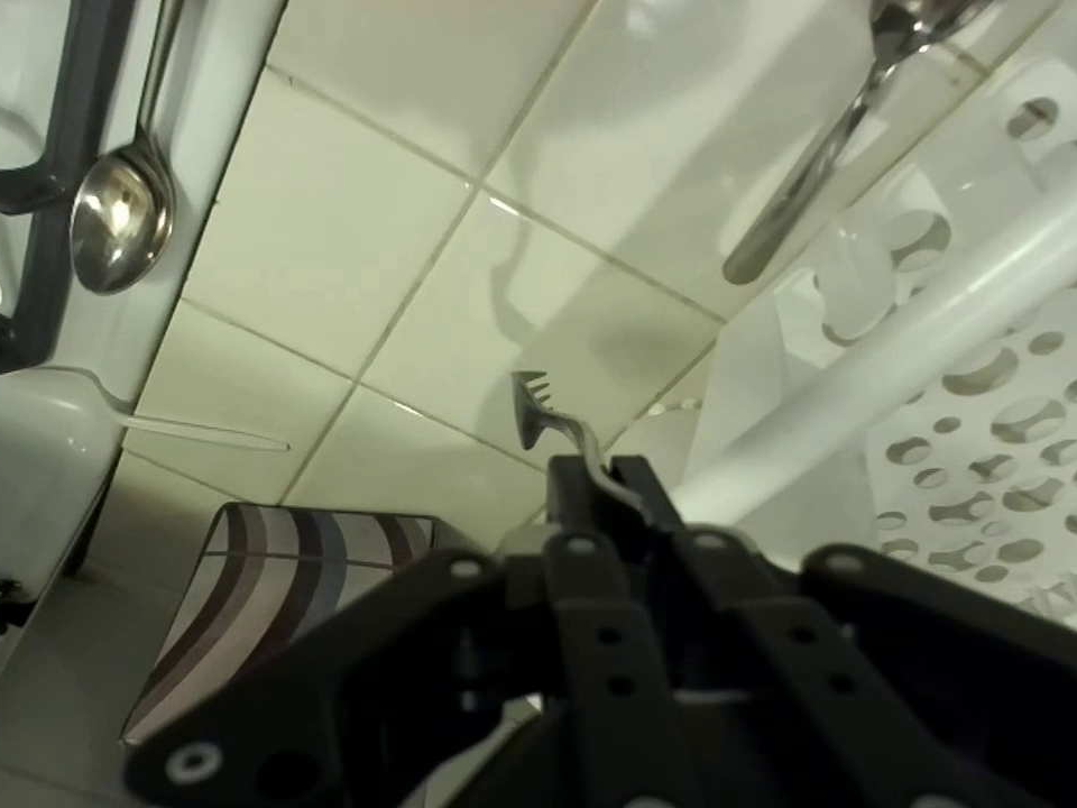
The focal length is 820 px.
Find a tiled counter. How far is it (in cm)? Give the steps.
Pixel: (328, 223)
Endpoints: (239, 140), (723, 321)
Span in the image = sqrt((723 - 239)^2 + (321 - 140)^2) = 517 px
Actual span: about 19.1 cm
Depth = focal length * actual span / span in the image = 820 * 19.1 / 517 = 30.3 cm
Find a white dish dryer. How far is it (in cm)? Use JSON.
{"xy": [921, 324], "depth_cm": 17.4}
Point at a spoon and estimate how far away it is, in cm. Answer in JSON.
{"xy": [120, 218], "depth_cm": 30.8}
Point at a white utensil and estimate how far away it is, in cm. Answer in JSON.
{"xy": [210, 434], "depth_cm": 39.1}
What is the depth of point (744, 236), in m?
0.290
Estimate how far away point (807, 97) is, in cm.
25.4
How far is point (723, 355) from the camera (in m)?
0.306
